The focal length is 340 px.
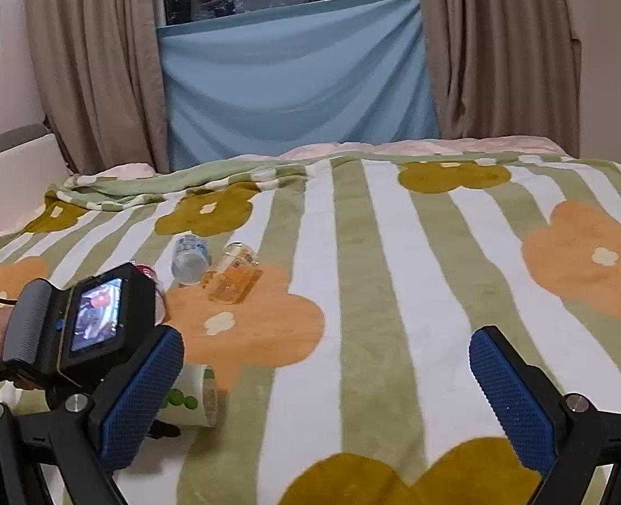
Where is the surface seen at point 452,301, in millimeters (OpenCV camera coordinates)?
(165, 58, 372)

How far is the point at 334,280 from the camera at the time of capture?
1.524 ft

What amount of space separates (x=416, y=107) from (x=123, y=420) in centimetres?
131.9

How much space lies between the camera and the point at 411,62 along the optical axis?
108.9 cm

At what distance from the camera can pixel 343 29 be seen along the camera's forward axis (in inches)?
41.59

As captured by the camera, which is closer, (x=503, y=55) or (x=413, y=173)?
(x=413, y=173)

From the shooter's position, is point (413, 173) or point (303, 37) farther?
point (303, 37)

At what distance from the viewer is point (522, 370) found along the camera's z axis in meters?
0.079

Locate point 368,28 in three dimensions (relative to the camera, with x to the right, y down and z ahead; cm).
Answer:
(20.6, -82.2, 104.9)

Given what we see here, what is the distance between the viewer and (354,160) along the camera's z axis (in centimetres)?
79.0

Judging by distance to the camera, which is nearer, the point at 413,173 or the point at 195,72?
the point at 413,173

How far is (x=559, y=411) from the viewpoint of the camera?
6.1 cm

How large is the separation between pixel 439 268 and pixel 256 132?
1028 mm

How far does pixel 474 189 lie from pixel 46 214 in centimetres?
112.8

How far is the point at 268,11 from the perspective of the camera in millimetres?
1034

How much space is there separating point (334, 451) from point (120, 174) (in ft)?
3.310

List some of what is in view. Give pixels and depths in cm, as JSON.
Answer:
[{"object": "striped flower blanket", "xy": [379, 242], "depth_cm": 51.6}, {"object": "bed", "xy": [435, 325], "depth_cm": 34.5}]

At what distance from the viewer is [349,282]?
452 mm
